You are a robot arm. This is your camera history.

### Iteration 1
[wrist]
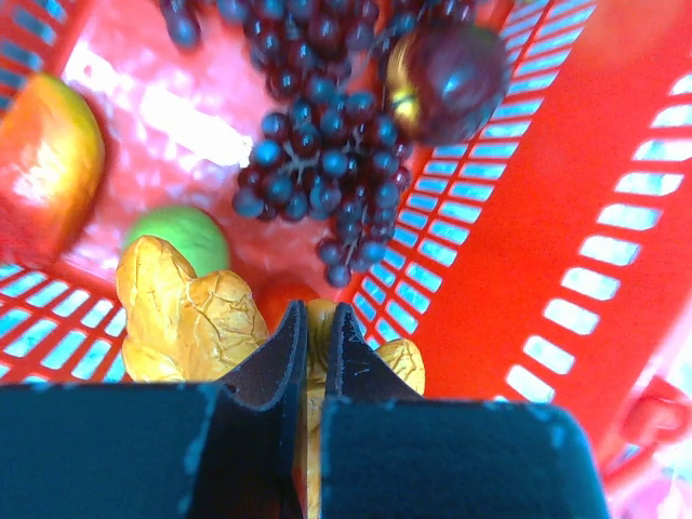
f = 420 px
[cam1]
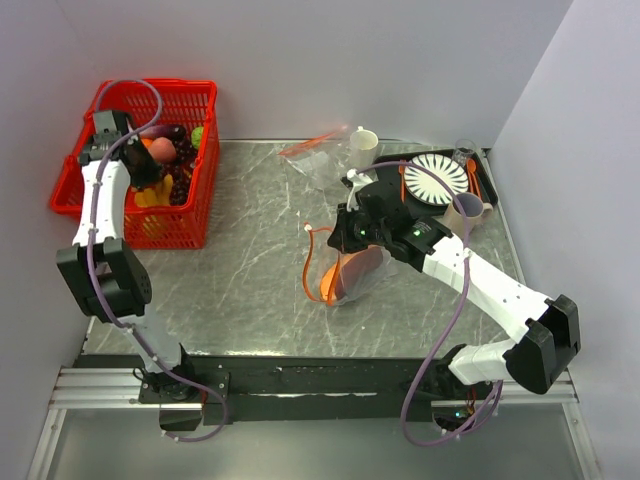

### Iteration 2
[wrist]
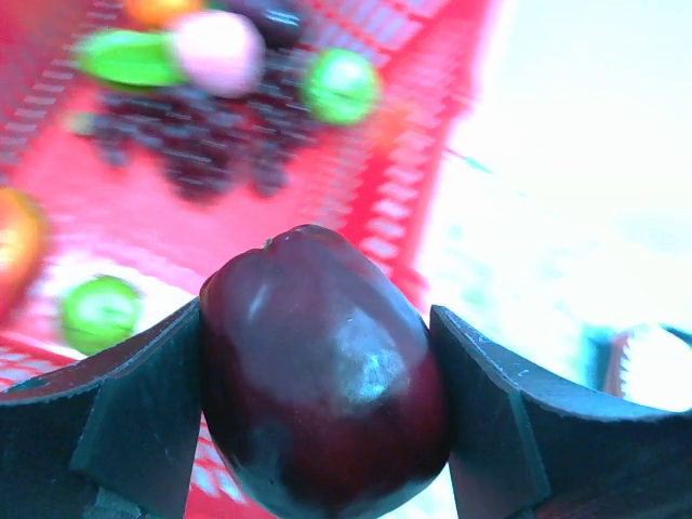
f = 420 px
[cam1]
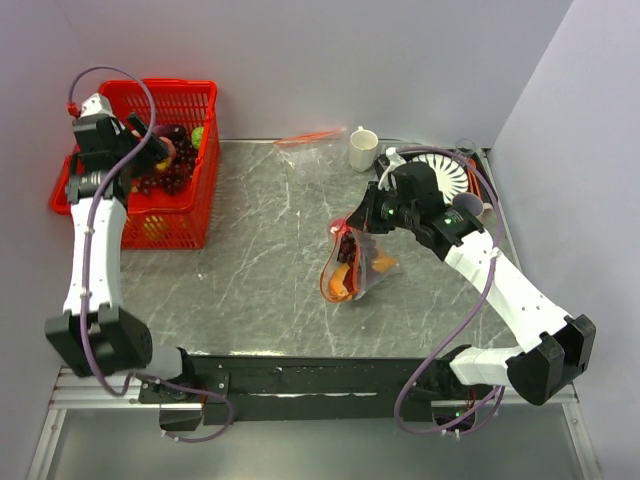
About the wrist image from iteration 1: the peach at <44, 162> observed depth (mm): 238
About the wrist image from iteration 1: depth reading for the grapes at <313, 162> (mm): 289
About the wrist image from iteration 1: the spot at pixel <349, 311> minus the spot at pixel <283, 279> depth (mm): -199
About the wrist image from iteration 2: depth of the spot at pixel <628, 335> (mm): 694
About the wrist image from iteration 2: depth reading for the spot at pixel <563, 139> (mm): 526
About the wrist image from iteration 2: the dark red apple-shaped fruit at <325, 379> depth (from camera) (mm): 100
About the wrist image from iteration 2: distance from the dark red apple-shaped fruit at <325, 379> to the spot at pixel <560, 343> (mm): 643
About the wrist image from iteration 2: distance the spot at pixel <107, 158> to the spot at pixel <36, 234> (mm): 93
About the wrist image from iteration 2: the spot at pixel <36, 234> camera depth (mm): 341
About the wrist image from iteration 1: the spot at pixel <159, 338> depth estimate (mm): 148
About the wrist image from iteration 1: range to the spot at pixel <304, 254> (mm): 336
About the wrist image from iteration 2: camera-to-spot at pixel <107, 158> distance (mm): 389
